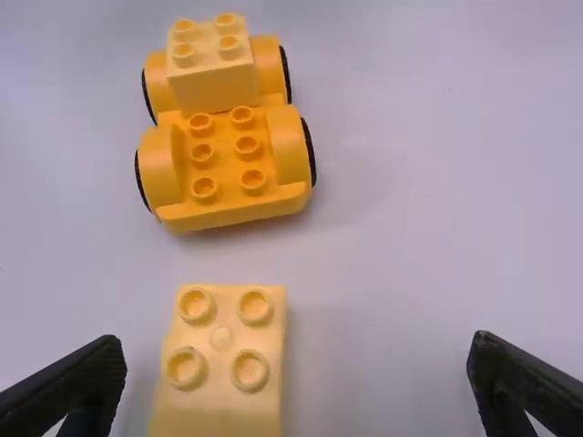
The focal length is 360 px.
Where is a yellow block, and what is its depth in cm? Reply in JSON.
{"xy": [219, 384], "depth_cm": 8.7}
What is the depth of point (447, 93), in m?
0.174
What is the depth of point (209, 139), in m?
0.132
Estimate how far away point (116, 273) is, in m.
0.130
